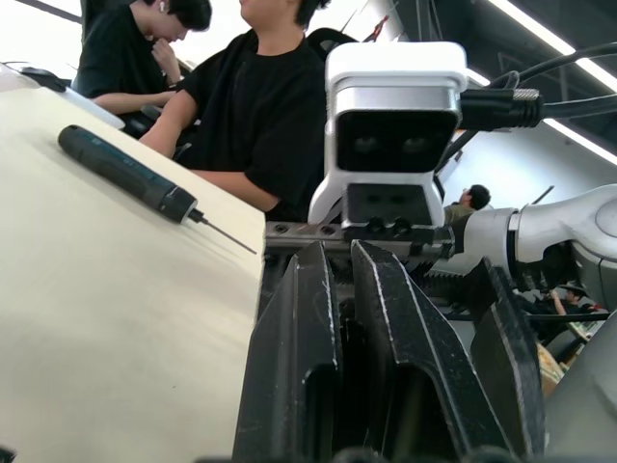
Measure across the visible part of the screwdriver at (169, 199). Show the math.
Real size ≈ 27.6 cm
Endpoints: (61, 132), (256, 254)
Size in the image = √((256 − 61)² + (254 − 132)²) = 230 px
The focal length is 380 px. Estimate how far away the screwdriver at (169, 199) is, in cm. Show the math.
Depth = focal length × real size ÷ size in the image = 380 × 27.6 ÷ 230 = 45.6 cm
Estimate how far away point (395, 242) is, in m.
0.143
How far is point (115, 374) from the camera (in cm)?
24.6
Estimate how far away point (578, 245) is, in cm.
25.0
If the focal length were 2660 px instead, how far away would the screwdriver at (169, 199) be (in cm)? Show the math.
Depth = focal length × real size ÷ size in the image = 2660 × 27.6 ÷ 230 = 319.2 cm
